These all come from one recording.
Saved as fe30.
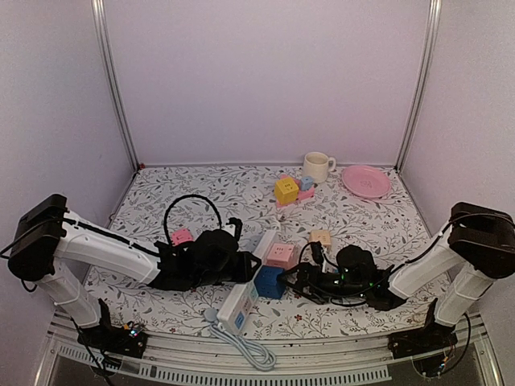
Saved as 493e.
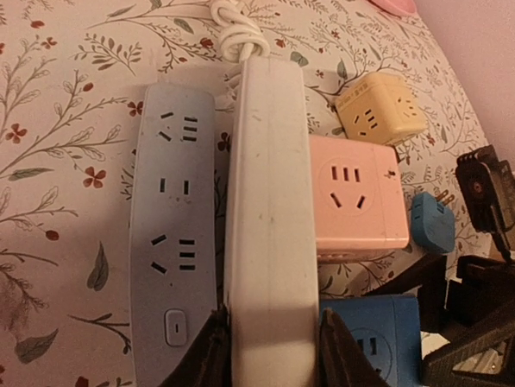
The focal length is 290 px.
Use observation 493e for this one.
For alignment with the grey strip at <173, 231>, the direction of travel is left.
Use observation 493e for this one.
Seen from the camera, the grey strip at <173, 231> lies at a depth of 13.8cm.
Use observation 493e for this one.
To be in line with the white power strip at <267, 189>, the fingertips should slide 0.3cm left.
